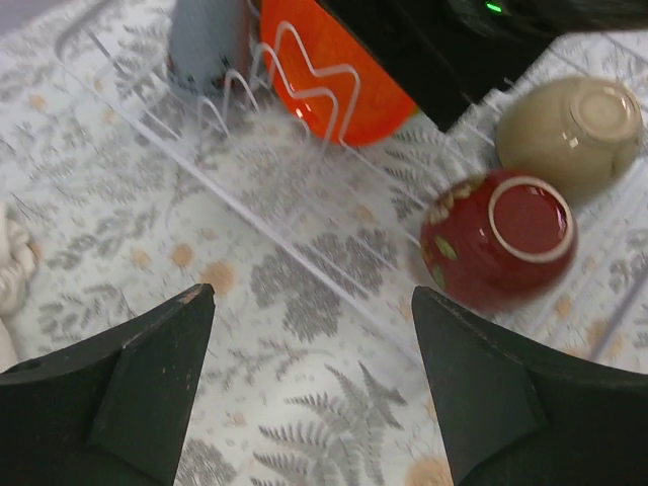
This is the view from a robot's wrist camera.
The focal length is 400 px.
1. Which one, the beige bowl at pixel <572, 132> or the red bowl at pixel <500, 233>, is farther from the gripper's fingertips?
The beige bowl.
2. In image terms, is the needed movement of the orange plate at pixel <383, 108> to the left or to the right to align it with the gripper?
Left.
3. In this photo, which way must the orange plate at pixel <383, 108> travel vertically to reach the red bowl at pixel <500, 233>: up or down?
Down.
